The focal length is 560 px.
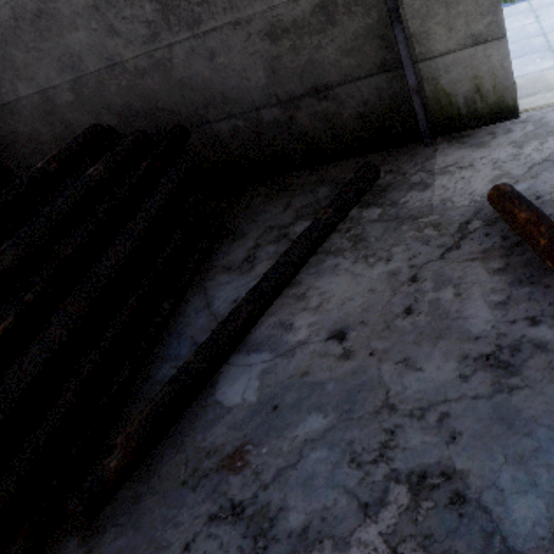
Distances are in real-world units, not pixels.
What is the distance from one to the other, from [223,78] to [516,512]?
7239 mm

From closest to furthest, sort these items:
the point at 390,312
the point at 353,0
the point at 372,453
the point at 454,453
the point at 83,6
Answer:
the point at 454,453
the point at 372,453
the point at 390,312
the point at 353,0
the point at 83,6

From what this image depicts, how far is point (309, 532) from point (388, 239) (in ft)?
11.8

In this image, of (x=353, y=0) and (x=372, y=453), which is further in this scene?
(x=353, y=0)

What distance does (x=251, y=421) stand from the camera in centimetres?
506

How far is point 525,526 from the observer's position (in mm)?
3409

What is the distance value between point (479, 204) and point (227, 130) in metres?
4.48

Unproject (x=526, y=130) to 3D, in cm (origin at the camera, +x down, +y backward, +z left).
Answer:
(-202, -742, -346)

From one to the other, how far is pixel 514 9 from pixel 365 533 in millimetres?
12890

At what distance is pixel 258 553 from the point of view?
4.01 meters

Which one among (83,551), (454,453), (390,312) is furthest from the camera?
(390,312)

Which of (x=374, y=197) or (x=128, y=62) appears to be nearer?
(x=374, y=197)

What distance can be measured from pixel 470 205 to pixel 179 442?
4.13 m

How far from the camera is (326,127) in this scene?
867 centimetres

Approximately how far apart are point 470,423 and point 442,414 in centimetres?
23

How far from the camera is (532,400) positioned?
4.08 meters

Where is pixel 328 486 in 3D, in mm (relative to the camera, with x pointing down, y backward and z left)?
(1545, -4207, -401)

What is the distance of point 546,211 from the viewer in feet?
19.1

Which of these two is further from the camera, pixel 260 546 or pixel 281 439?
pixel 281 439

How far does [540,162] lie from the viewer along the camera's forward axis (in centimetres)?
665

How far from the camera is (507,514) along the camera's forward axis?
3510 mm

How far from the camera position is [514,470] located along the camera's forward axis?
12.2 ft

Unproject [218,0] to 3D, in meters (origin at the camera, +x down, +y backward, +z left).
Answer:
(-3.95, -7.92, 0.81)
